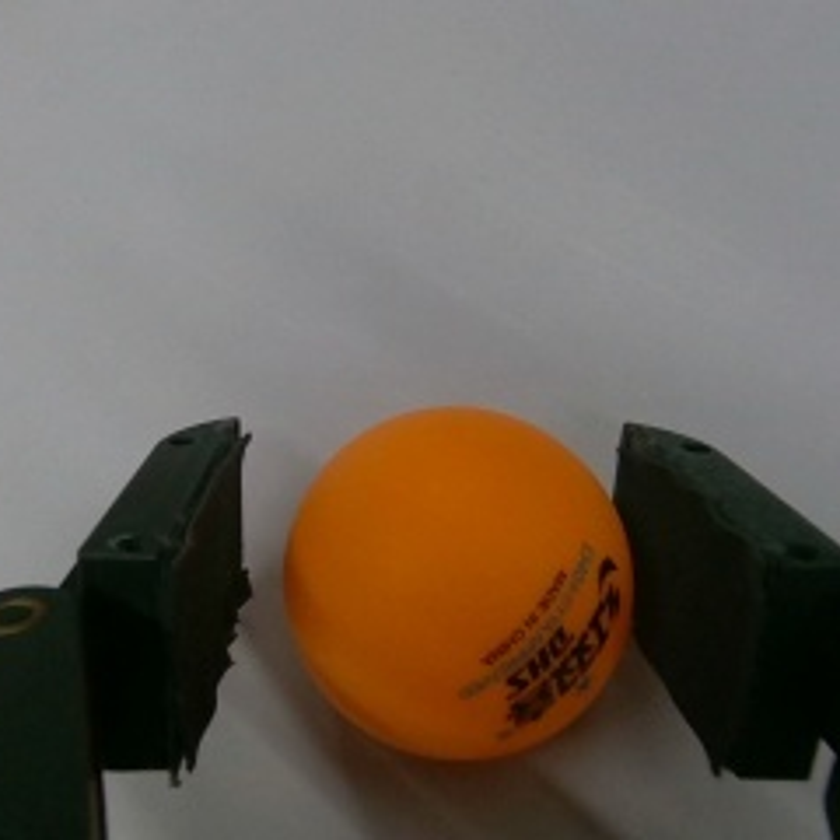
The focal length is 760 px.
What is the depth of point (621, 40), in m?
0.160
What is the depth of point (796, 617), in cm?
6.4
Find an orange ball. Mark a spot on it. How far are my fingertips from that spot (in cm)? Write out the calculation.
Where the fingertips would meet: at (412, 464), depth ~ 11.2 cm
Orange ball: at (453, 582), depth ~ 7.6 cm
Ahead = object depth - fingertip depth = 7.6 - 11.2 = -3.6 cm
Right of the fingertips ~ 0.1 cm
Down from the fingertips ~ 1.0 cm
Distance = sqrt(ahead**2 + right**2 + down**2) = sqrt((-3.6)**2 + 0.1**2 + 1.0**2) = 3.7 cm
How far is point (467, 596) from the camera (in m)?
0.075
